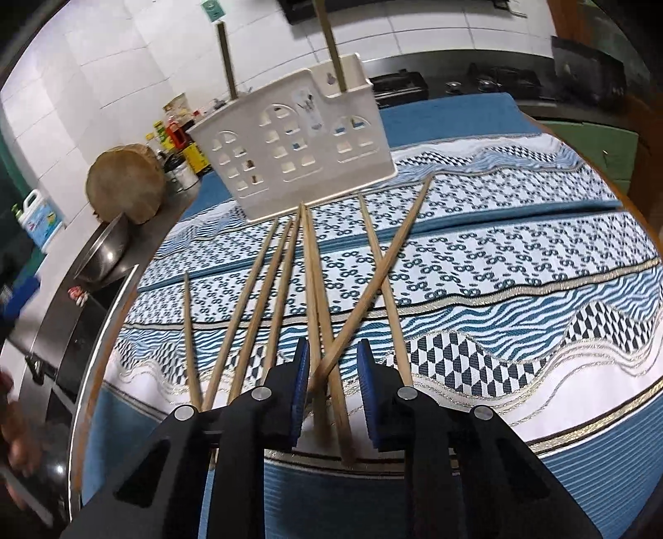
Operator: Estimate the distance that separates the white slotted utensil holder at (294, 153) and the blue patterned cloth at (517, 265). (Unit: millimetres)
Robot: 223 millimetres
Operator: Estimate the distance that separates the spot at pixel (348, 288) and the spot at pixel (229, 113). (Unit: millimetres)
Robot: 199 millimetres
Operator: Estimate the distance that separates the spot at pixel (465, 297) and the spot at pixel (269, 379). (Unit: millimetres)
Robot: 129 millimetres
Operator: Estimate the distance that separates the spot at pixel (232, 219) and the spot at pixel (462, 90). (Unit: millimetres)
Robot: 714 millimetres
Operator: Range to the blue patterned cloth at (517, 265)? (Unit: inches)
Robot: 5.7 inches
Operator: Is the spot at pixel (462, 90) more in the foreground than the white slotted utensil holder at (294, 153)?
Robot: No
